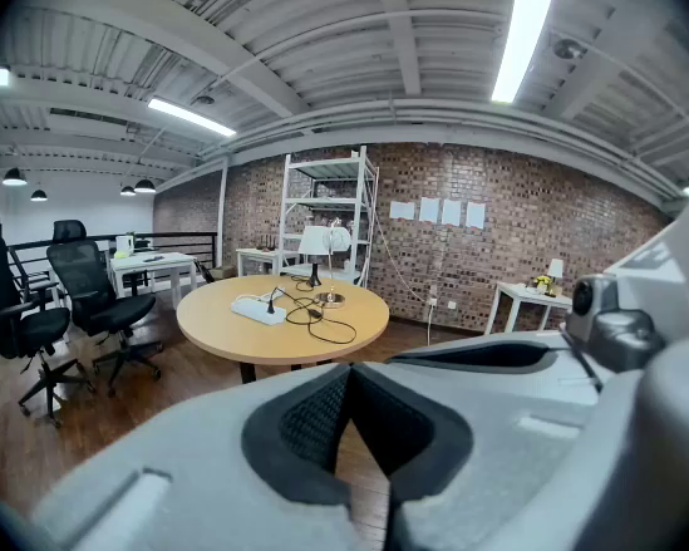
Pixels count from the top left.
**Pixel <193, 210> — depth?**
12.5ft

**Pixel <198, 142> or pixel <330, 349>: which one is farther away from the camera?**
Pixel <198, 142>

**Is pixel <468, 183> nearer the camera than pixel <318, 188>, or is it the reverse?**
Pixel <468, 183>

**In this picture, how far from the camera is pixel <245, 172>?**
10.2ft

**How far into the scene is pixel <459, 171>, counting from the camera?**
6.2ft

